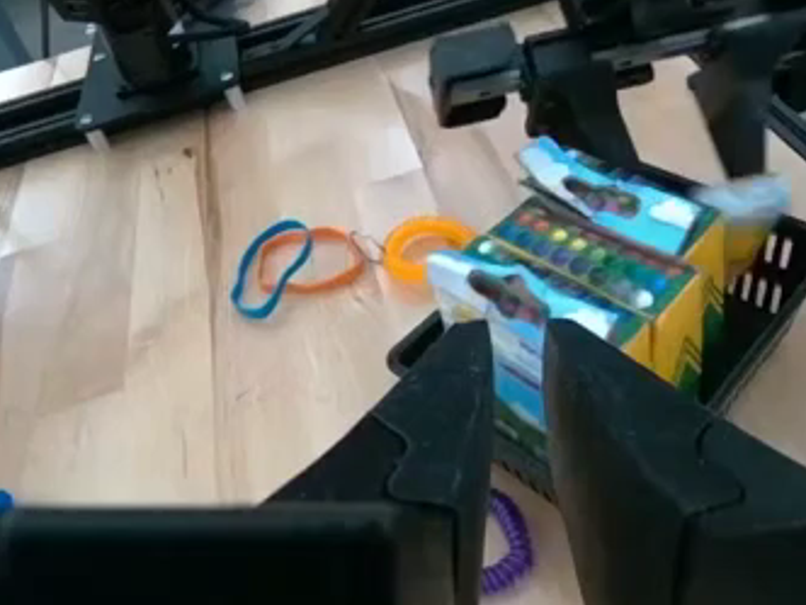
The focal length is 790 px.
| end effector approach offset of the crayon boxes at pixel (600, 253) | 14.3 centimetres |
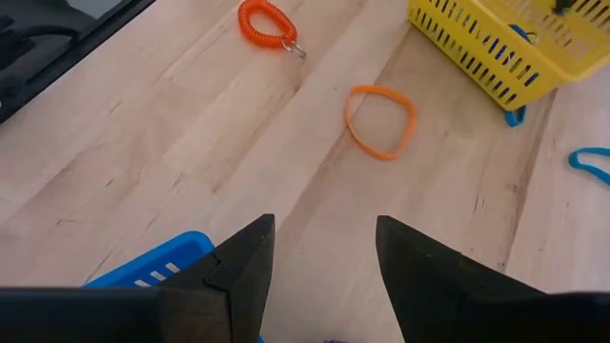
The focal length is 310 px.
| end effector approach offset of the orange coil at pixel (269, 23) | 19.6 centimetres |
